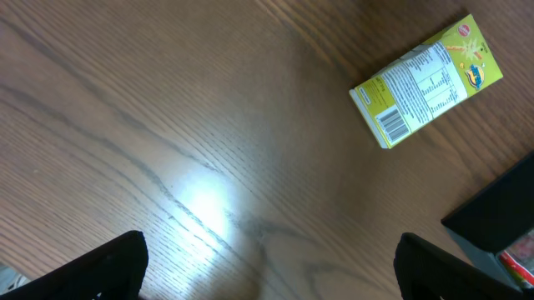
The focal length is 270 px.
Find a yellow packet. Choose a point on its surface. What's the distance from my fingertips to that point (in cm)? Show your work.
Where the fingertips would meet: at (265, 246), depth ≈ 9.5 cm
Yellow packet: at (447, 69), depth ≈ 28.7 cm
Forward = object depth - fingertip depth = 28.7 - 9.5 = 19.2 cm
Right of the fingertips ≈ 19.3 cm
Down from the fingertips ≈ -12.1 cm
Straight-line distance = √(forward² + right² + down²) = √(19.2² + 19.3² + (-12.1)²) = 29.8 cm
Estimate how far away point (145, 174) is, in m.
0.334
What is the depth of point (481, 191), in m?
0.337
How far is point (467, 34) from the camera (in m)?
0.287
